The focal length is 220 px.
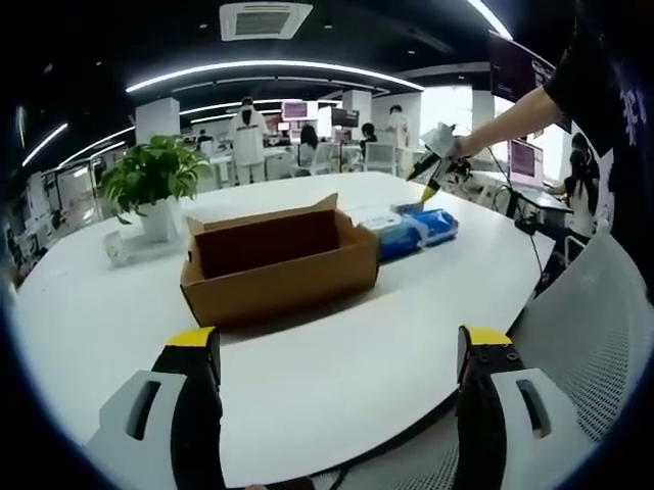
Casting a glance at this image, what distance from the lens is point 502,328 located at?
245mm

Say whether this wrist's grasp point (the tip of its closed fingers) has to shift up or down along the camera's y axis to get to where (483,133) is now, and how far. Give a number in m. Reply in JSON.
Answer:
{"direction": "up", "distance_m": 0.283}

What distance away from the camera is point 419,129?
5.236 m

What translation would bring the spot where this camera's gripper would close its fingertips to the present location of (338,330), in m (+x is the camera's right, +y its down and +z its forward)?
(0.006, 0.077, 0.152)

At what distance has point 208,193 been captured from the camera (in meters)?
0.963

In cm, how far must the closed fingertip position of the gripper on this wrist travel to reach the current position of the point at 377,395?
14.6

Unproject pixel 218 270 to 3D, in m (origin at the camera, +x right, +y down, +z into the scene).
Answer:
(-0.224, 0.063, 0.365)

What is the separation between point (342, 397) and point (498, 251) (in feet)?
1.685

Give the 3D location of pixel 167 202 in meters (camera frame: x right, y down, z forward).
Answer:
(-0.466, -0.094, 0.458)

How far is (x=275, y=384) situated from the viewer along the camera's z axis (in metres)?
0.197

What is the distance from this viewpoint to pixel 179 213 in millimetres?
544

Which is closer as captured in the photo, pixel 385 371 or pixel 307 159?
pixel 385 371

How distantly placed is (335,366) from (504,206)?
8.865 ft

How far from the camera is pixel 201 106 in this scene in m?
4.685

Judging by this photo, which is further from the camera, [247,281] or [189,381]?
[247,281]

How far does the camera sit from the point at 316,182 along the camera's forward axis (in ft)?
3.525

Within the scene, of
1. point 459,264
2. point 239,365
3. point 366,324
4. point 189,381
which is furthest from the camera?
point 459,264

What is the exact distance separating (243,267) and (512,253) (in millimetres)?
656

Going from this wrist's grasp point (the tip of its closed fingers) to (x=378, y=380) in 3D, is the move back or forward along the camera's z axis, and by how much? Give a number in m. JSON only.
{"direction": "forward", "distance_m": 0.081}

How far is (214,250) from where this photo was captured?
35.3 centimetres

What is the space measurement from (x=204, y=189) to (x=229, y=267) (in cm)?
299.6

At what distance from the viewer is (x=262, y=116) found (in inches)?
96.22

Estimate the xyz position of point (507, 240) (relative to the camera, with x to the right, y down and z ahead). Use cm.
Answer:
(51.9, 1.1, 50.7)

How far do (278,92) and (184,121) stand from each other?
122.62 inches

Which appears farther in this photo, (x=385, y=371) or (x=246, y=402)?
(x=385, y=371)

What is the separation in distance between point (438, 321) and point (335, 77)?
20.736 ft

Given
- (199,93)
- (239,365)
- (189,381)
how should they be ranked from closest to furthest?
(189,381) < (239,365) < (199,93)
